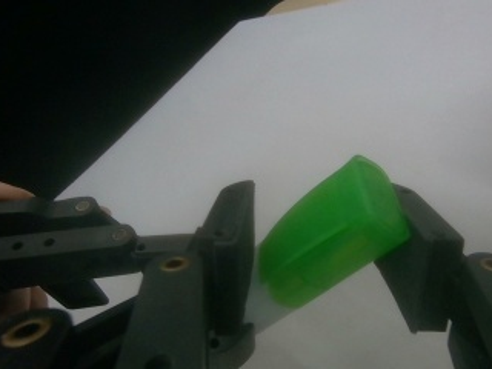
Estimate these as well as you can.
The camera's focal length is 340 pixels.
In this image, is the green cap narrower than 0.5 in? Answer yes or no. no
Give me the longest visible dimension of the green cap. 1.7 in
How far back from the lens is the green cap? 3.0 in
